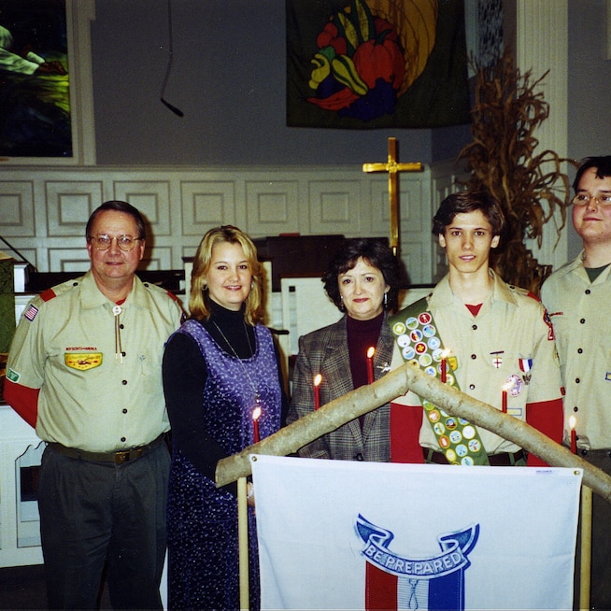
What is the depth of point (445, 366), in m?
1.962
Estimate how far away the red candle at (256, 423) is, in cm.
185.4
